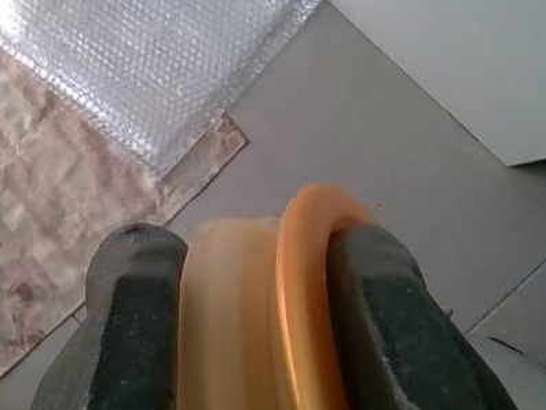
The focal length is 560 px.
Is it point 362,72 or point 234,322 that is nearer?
point 234,322

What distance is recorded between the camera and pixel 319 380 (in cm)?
6.8

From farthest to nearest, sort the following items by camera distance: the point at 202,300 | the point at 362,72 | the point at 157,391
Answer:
the point at 362,72 > the point at 202,300 > the point at 157,391

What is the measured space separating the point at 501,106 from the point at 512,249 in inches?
7.60

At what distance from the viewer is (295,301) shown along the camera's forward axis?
0.07 metres

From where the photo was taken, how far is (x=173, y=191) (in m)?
0.66

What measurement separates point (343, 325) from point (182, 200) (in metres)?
0.60

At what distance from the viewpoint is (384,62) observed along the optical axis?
0.65 m

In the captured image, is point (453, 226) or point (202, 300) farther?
point (453, 226)

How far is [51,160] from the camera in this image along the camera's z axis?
0.66 m

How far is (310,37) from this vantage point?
0.65 meters

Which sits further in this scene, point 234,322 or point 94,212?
point 94,212

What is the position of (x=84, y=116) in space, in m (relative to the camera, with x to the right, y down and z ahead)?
(-0.228, -0.108, 0.657)

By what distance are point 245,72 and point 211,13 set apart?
7.9 centimetres

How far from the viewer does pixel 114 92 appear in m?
0.65

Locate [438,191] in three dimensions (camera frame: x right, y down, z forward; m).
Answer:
(0.186, -0.014, 0.657)

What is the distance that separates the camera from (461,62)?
52.7 centimetres

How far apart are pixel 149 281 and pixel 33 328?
0.67 meters

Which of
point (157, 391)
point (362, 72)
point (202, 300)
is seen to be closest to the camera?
point (157, 391)

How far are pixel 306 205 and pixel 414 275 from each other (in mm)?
22

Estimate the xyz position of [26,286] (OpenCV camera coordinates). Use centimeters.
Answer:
(-30.9, 10.3, 66.9)

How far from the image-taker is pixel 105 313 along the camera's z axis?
0.07 m

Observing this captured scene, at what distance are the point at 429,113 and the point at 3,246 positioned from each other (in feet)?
1.77
